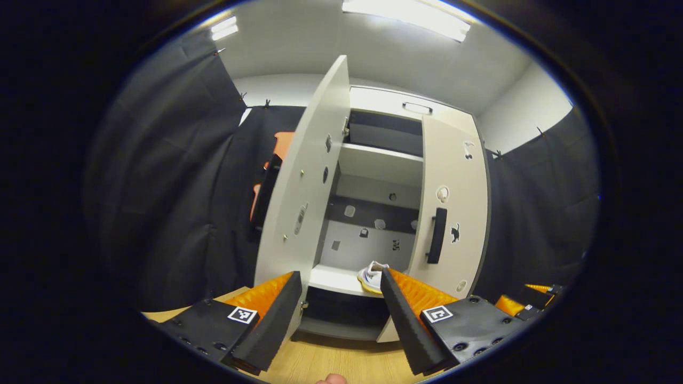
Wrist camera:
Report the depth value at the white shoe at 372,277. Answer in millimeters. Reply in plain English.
The white shoe at 372,277 appears at a camera distance of 395mm.

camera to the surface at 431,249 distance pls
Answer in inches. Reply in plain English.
In this image, the depth of the surface at 431,249 is roughly 13.0in.

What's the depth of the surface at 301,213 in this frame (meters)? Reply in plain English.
The range from the camera to the surface at 301,213 is 0.262m.

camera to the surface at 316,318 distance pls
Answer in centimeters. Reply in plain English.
From the viewpoint of this photo, the surface at 316,318 is 49.4cm away.

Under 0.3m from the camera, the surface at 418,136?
No.

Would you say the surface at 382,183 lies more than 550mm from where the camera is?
Yes.

